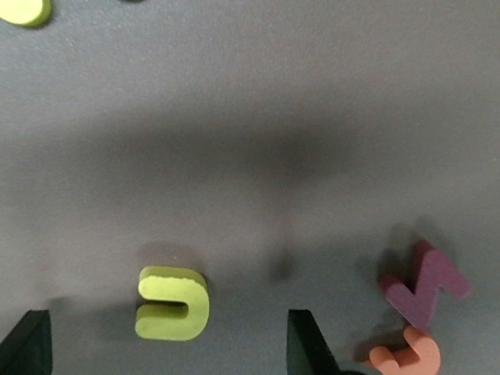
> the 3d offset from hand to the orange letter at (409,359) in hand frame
84 millimeters right, 11 millimeters down, 3 millimeters back
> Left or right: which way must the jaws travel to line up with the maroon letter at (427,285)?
Right
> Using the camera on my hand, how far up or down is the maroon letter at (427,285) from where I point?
18 millimeters up
